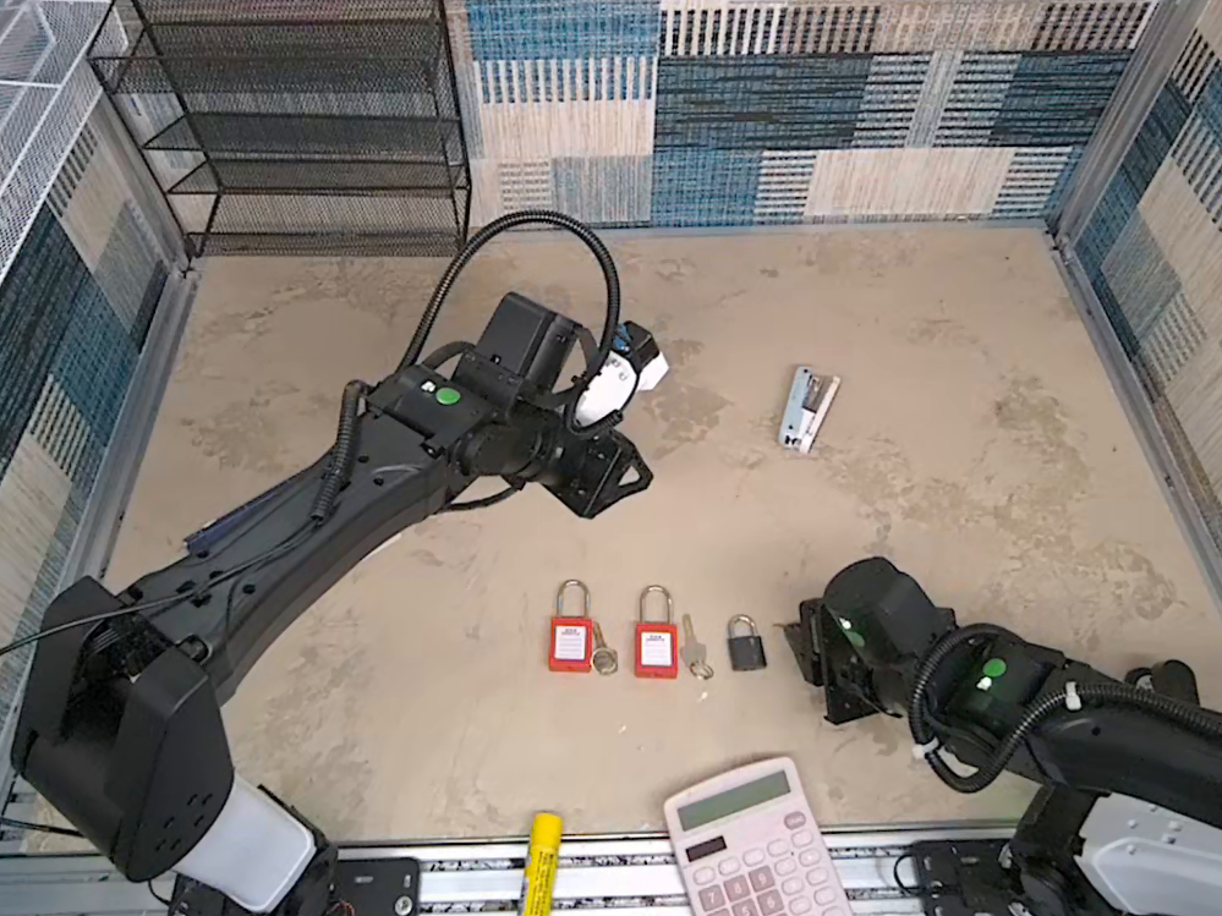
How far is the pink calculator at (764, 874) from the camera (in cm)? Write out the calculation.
Edge pixels: (699, 896), (830, 853)
Real size ≈ 11.2 cm
Size in pixels = √((830 − 699)² + (896 − 853)²) = 138 px
Focal length ≈ 930 px
Distance from the camera = focal length × real size ÷ size in pixels = 930 × 11.2 ÷ 138 = 75.5 cm
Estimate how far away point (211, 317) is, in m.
1.163
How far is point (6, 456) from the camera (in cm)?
89.9
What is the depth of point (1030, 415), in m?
1.058
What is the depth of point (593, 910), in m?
0.756
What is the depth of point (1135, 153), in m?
1.139
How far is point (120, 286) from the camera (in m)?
1.129
